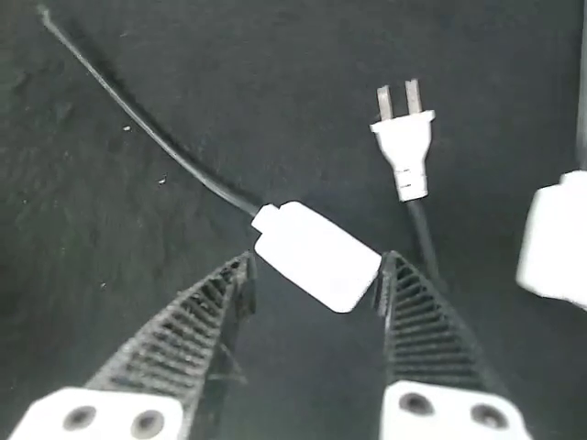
Operator: I'd like the distance from the camera to the loose white two-prong plug at x=404, y=148.
a: 0.191 m
b: 0.118 m
Robot: a
Operator: What's the camera depth reading for the white outlet socket at x=316, y=256?
a: 0.183 m
b: 0.386 m
c: 0.815 m
d: 1.723 m
Robot: a
Operator: depth of the point at x=345, y=143
a: 0.197 m
b: 0.127 m
Robot: a
Operator: Depth reading at the point at x=49, y=211?
a: 0.201 m
b: 0.331 m
c: 0.898 m
d: 0.545 m
Robot: a
